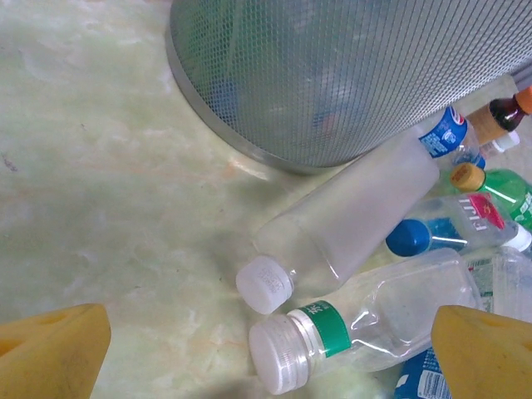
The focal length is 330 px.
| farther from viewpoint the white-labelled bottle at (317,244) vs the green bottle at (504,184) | the green bottle |
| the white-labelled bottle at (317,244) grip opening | 2 inches |
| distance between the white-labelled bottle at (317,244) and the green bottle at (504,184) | 11 inches |
